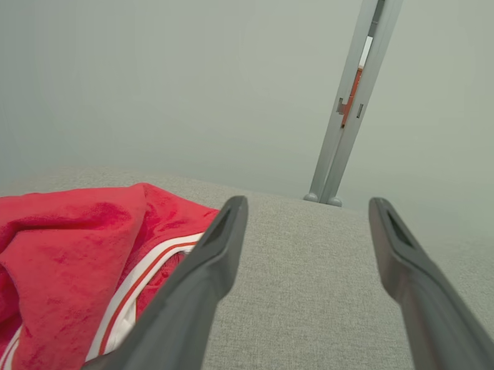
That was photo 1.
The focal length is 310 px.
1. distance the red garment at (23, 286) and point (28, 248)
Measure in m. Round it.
I'd say 0.03 meters.
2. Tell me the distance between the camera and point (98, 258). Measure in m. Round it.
Somewhere near 0.22 meters.
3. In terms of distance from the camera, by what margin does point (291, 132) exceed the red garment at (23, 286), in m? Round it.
Around 0.58 meters deeper.
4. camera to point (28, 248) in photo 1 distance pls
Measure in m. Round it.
Close to 0.20 meters.
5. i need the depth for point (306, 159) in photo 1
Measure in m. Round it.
0.79 meters from the camera.
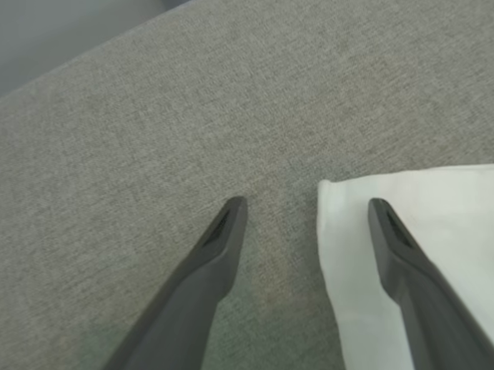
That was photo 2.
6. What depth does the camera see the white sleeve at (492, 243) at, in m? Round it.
Looks like 0.10 meters.
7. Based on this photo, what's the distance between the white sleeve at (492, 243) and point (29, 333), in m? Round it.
approx 0.17 meters
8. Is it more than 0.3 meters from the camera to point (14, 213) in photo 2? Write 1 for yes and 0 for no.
0
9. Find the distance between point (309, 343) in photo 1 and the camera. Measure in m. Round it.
Around 0.26 meters.
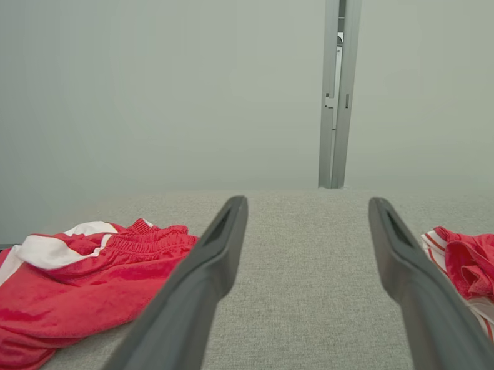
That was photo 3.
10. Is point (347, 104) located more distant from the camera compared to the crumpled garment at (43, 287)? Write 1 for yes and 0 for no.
1
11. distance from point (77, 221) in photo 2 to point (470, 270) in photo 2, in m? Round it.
0.15 meters or so.
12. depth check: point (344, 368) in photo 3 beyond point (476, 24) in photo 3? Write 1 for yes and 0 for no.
0
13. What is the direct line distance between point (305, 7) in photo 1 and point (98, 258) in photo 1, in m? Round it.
Around 0.64 meters.
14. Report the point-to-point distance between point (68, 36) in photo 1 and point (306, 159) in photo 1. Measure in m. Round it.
I'd say 0.60 meters.
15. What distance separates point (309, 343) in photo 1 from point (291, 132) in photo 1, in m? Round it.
Best guess: 0.58 meters.
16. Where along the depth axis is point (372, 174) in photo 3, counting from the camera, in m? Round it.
Its depth is about 0.85 meters.
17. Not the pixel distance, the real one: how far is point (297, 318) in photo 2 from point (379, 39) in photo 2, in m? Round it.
It comes to 0.12 meters.
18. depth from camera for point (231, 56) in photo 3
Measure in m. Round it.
I'd estimate 0.76 meters.
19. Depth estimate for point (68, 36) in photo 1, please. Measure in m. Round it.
Close to 0.72 meters.
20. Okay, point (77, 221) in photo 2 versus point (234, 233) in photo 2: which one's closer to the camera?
Point (234, 233) in photo 2 is closest.
